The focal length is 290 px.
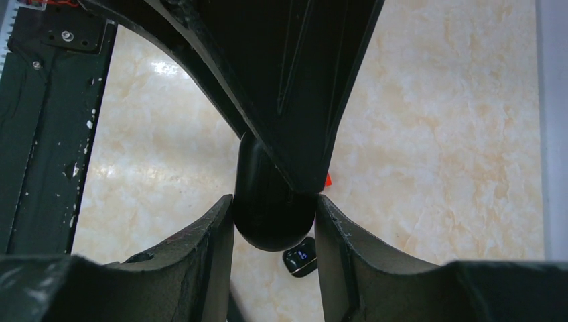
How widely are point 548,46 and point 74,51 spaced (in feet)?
2.589

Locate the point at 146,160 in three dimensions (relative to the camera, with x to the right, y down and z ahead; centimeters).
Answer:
(-18.5, -0.3, 38.7)

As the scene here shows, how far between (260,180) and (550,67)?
26.15 inches

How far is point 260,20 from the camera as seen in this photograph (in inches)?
3.66

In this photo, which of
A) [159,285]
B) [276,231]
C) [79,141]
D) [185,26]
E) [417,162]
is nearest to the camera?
[159,285]

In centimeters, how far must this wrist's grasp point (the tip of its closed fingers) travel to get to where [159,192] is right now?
28.7

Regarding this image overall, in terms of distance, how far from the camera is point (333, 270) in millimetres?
100

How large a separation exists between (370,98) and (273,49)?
0.389 meters

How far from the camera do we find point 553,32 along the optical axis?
0.535 m

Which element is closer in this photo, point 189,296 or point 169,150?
point 189,296

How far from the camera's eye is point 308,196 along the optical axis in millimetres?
130

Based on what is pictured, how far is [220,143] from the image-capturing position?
0.407m

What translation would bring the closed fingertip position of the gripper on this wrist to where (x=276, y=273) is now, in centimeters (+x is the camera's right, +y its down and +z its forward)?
(-0.7, 13.0, 24.7)

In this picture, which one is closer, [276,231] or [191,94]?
[276,231]

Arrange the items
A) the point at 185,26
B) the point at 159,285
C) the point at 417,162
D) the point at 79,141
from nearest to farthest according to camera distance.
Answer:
the point at 159,285 < the point at 185,26 < the point at 79,141 < the point at 417,162

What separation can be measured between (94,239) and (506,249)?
1.991 feet

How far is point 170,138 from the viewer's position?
0.396 meters

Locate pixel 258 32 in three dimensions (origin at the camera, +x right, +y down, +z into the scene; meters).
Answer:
(-0.008, -0.042, 0.094)

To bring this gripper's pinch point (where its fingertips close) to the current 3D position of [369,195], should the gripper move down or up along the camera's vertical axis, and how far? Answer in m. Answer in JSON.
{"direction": "down", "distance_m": 0.028}

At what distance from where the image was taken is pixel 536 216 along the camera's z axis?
479mm

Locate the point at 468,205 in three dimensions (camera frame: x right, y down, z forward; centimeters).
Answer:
(29.5, 6.8, 46.0)

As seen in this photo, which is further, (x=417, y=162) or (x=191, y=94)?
(x=417, y=162)

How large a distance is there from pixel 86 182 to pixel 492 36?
2.273ft

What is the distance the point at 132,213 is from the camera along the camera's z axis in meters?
0.375

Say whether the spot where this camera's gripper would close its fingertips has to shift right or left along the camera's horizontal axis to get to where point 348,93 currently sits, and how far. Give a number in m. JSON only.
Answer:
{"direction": "right", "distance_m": 0.028}

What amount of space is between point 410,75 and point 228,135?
312mm

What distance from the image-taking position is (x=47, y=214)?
0.356 meters
